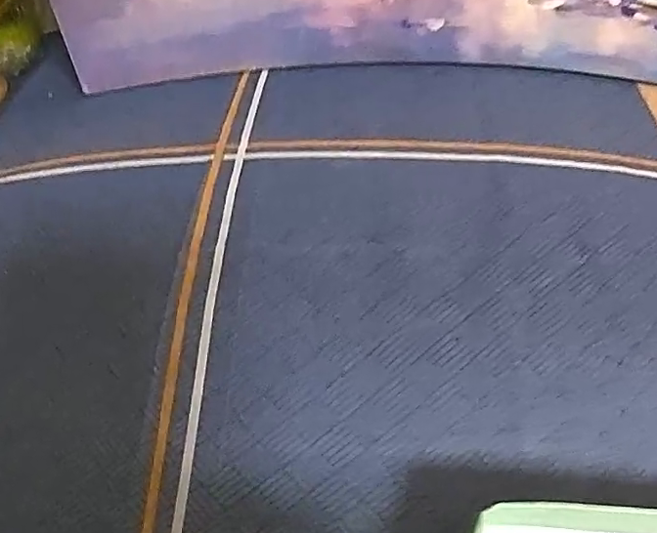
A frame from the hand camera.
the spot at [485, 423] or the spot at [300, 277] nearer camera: The spot at [485, 423].
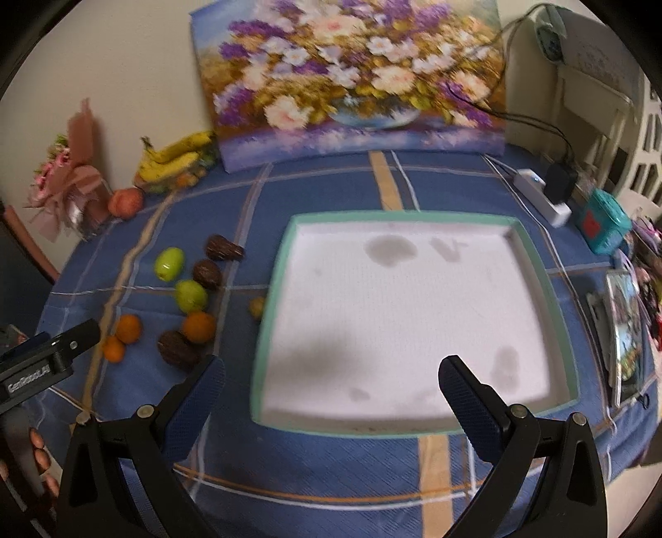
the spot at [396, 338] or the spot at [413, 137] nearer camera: The spot at [396, 338].
